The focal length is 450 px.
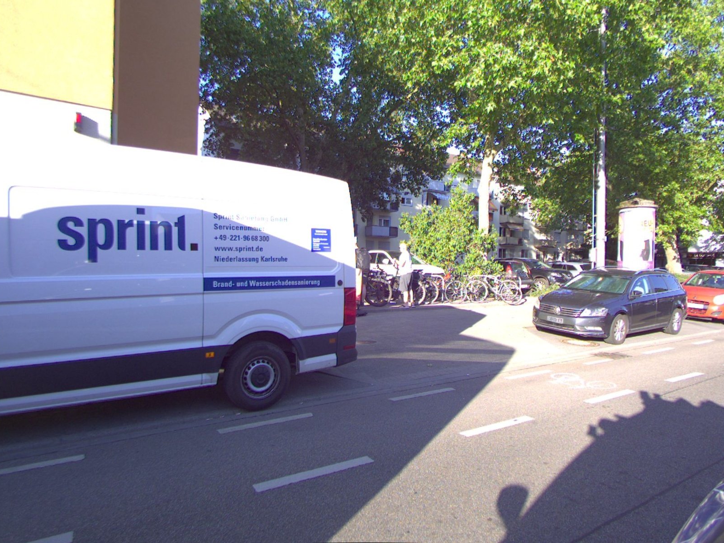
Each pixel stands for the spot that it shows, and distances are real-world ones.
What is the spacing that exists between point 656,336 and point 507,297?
531 centimetres

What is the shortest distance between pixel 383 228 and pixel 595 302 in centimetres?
3903

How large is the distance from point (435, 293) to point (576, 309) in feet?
16.0

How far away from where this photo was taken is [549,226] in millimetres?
52810

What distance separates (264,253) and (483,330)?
6.03 metres

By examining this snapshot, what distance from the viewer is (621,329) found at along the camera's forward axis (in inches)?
358

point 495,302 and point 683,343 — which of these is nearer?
point 683,343

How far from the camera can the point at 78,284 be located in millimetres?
3875

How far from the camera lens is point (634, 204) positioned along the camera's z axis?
19985 mm

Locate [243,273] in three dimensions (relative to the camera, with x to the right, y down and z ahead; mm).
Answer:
(-1222, 21, 4627)

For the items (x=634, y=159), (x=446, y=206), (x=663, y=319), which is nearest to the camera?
(x=663, y=319)

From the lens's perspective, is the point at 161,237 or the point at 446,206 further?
the point at 446,206

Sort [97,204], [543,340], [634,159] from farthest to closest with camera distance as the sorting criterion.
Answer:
[634,159] > [543,340] > [97,204]

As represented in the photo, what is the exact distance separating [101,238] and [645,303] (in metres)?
10.2

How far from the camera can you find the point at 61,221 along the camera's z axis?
381 centimetres

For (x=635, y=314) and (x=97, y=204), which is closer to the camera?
(x=97, y=204)

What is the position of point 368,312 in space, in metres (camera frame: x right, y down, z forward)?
(0.16, 0.97, 11.08)

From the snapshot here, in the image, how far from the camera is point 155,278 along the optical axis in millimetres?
4182

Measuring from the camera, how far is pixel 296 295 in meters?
4.93

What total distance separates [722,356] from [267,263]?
801 cm

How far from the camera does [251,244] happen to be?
15.3 ft

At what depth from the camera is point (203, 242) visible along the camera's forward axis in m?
4.41

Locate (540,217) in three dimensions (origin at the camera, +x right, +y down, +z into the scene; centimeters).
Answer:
(2123, -617, 5332)
